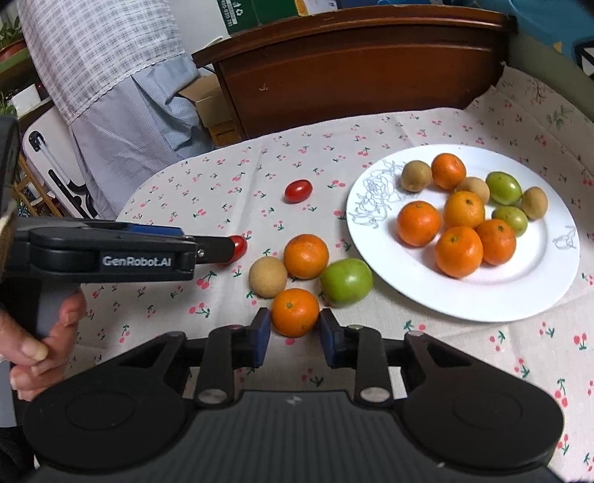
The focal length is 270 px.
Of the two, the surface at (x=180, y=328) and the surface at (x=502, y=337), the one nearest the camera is the surface at (x=502, y=337).
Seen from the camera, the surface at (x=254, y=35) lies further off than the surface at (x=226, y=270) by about 8 centimeters.
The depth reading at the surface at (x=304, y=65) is 34 centimeters.
